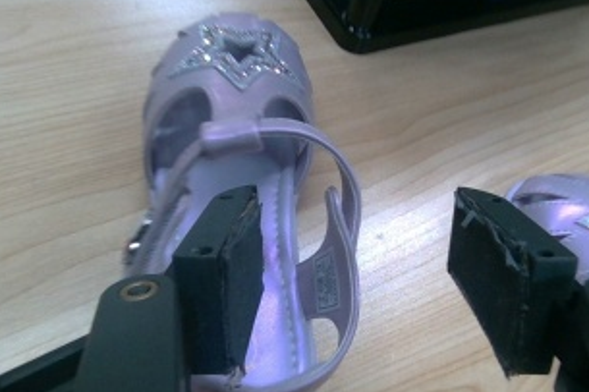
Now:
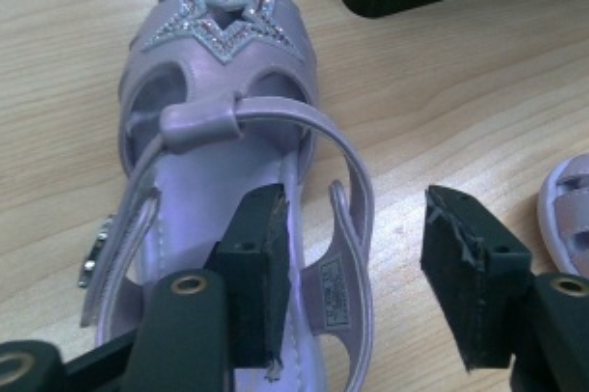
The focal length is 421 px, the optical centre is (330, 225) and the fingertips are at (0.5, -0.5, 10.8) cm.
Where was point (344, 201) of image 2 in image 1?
[338, 202]
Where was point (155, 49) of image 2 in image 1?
[181, 76]
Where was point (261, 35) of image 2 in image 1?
[269, 68]
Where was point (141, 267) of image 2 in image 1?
[160, 258]
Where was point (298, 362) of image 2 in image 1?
[293, 341]
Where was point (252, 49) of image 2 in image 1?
[263, 79]
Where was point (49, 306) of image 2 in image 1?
[75, 291]
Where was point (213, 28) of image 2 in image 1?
[230, 60]
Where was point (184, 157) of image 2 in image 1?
[213, 163]
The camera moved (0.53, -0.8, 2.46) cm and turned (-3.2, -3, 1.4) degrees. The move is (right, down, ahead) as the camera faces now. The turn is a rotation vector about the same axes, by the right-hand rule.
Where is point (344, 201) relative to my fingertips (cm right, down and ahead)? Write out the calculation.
Same point in image 1: (338, 202)
Lens distortion: small
With the camera's turn undone = (338, 202) rotated by (3.2, 3, -1.4) degrees = (359, 178)
Disparity in y = 178 − 201 = -23 px
Pixels from centre = 178 − 225 = -47 px
Depth = (focal length × move down − pixels from centre × move ahead) / disparity = (421 × (-0.8) − (-47) × 2.46) / (-23) = (-336.8 − (-115.62)) / (-23) = -221.18 / (-23) = 9.6 cm
Right of the camera = (x − centre x) × depth / focal length = (344 − 330) × 9.6 / 421 = 0.3 cm
Down from the camera = (y − centre y) × depth / focal length = (201 − 225) × 9.6 / 421 = -0.5 cm
From the fingertips = (right, down, depth) − fingertips = (0.3, -0.5, 9.6) − (0.5, -0.5, 10.8) = (-0.2, 0.0, -1.2) cm
Between the fingers? yes
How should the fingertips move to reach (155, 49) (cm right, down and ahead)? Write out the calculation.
Same point in image 1: (181, 76)
Lens distortion: small
With the camera's turn undone = (181, 76) rotated by (3.2, 3, -1.4) degrees = (199, 55)
Disparity in x = 199 − 155 = 44 px
Pixels from centre = 199 − 330 = -131 px
Depth = (focal length × move right − pixels from centre × move ahead) / disparity = (421 × 0.53 − (-131) × 2.46) / 44 = (223.13 − (-322.26)) / 44 = 545.39 / 44 = 12.4 cm
Right of the camera = (x − centre x) × depth / focal length = (155 − 330) × 12.4 / 421 = -5.2 cm
Down from the camera = (y − centre y) × depth / focal length = (49 − 225) × 12.4 / 421 = -5.2 cm
From the fingertips = (right, down, depth) − fingertips = (-5.2, -5.2, 12.4) − (0.5, -0.5, 10.8) = (-5.7, -4.7, 1.6) cm
Between the fingers? no
